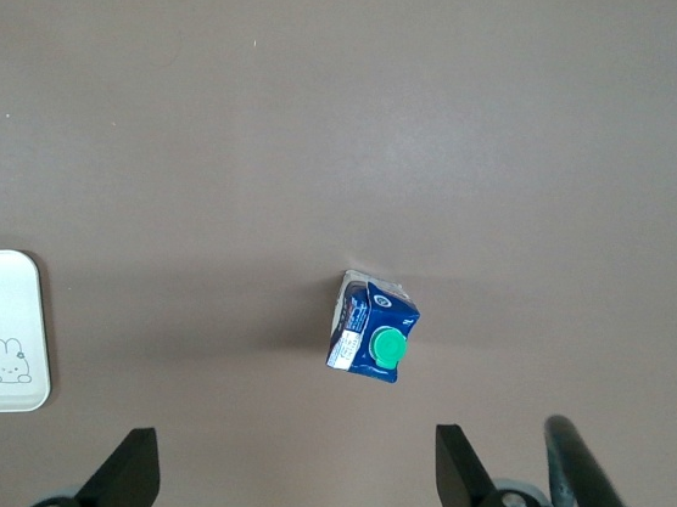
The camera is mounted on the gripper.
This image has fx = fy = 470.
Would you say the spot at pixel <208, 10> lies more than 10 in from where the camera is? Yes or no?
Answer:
Yes
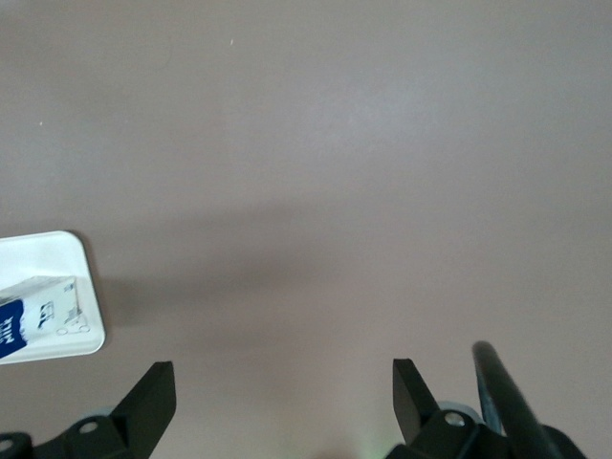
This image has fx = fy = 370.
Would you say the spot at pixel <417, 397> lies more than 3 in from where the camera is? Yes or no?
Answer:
Yes
